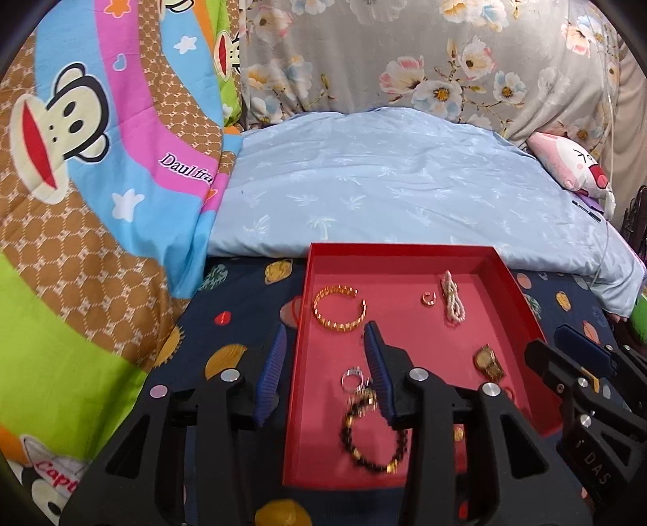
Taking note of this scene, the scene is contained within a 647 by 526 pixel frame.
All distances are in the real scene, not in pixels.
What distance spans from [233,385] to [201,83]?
658 mm

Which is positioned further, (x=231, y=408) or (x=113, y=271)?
(x=113, y=271)

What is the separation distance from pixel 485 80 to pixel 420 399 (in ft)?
3.74

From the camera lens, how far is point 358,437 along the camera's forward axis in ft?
0.55

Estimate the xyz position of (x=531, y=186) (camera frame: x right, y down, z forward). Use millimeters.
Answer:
(600, -221, 507)

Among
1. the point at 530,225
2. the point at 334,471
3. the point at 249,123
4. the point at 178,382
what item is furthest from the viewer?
the point at 249,123

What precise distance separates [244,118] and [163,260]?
77.2 centimetres

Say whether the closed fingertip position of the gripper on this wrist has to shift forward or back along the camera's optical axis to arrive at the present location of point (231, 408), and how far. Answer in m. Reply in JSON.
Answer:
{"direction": "back", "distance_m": 0.067}

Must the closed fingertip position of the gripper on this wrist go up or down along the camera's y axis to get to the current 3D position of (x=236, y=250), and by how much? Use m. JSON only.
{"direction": "up", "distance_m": 0.052}

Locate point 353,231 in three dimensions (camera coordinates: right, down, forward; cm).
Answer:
(3.9, -4.2, 32.1)

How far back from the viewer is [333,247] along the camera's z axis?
0.28 metres

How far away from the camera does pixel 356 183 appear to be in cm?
42.5

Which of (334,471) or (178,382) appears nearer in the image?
(334,471)

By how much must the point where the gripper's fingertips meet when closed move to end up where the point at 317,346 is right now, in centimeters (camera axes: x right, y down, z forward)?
(-0.6, 4.8, 10.7)

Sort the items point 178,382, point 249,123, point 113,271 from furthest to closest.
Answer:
1. point 249,123
2. point 113,271
3. point 178,382

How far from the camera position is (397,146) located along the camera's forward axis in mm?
626

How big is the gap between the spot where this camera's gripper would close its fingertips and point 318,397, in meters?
0.11

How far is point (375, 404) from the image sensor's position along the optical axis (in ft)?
0.62

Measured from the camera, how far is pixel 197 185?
360 mm

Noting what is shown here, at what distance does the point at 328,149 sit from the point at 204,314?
0.49 meters

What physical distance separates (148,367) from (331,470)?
0.728 ft

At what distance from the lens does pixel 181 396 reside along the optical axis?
67 mm

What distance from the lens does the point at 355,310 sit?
26.7 cm

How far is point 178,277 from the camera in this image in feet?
0.93

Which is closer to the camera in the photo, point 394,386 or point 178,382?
point 394,386

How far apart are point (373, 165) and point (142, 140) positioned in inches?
18.32

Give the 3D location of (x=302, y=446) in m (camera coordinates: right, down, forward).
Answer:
(-0.017, 0.149, 0.163)
